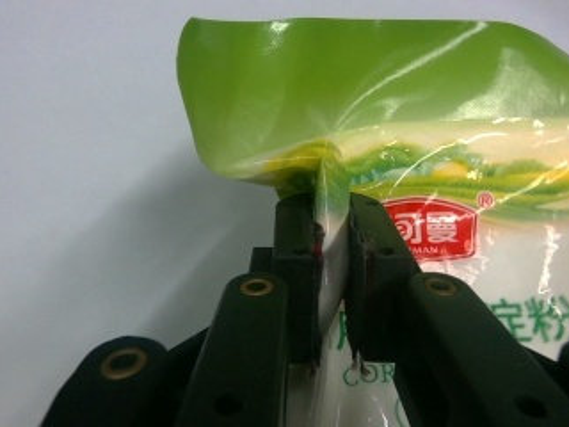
How far is the pouch at pixel (448,134) from where the picture was taken in cm? Round it. 10 cm
Not the pixel distance, the real one: how far is the point at (392,89) from the pouch at pixel (448,134) in cm? Round it. 2 cm
Is the point at (25,184) in front of the point at (223,72), as seen from the camera? (yes/no) No
If I'm looking through this camera, how far away is the point at (36,273) in cm? Round it. 15 cm
Depth estimate for the point at (395,274), please. I need it in cm. Round it. 7 cm
If I'm looking through this camera, how far away is the point at (521,239) in cm? Round it. 9 cm
